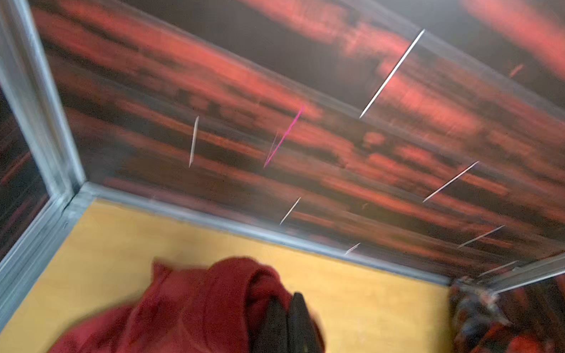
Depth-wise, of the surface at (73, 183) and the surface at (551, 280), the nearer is the surface at (73, 183).
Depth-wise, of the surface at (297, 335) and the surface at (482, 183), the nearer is the surface at (297, 335).
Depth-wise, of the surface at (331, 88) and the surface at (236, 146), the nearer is the surface at (331, 88).
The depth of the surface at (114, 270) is 44 centimeters.
